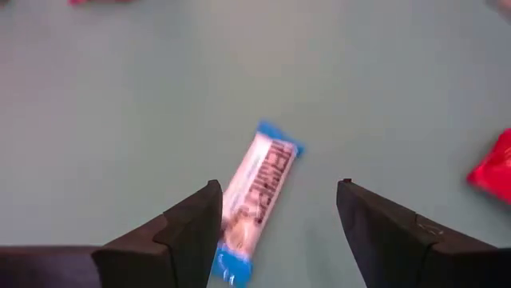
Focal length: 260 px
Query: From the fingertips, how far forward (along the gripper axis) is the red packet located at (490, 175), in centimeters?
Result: roughly 4 cm
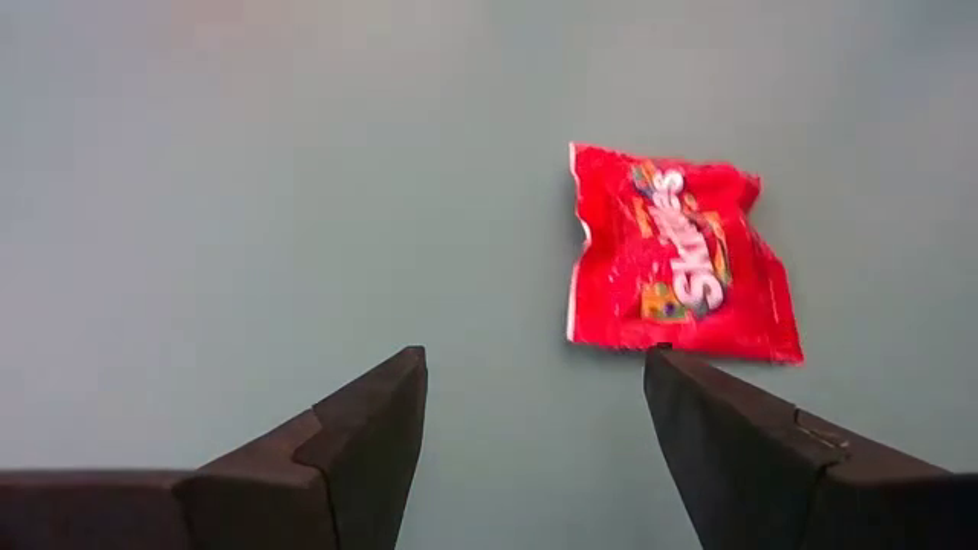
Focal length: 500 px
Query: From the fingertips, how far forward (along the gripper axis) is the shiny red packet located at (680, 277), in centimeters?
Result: roughly 4 cm
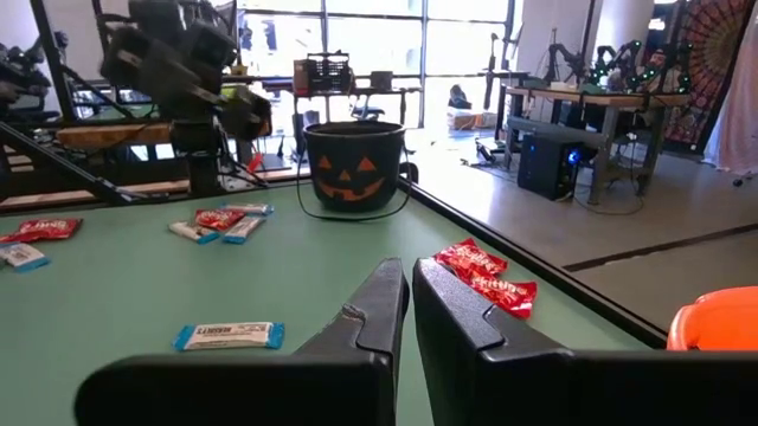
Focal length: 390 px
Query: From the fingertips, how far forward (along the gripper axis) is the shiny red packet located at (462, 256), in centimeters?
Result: roughly 31 cm
